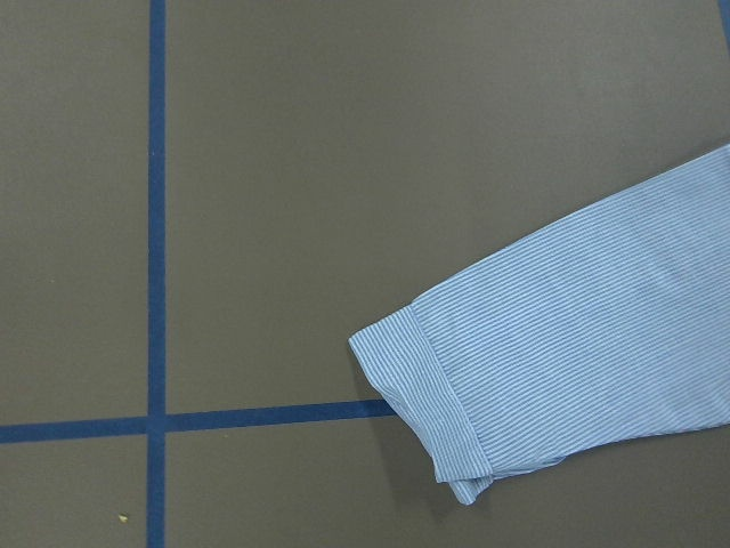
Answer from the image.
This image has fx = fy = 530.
estimated 3D distance, point (172, 517) to point (703, 442) = 0.323 m.
depth of point (449, 384) = 0.317 m.
point (23, 343) vs point (552, 83) closest = Point (23, 343).
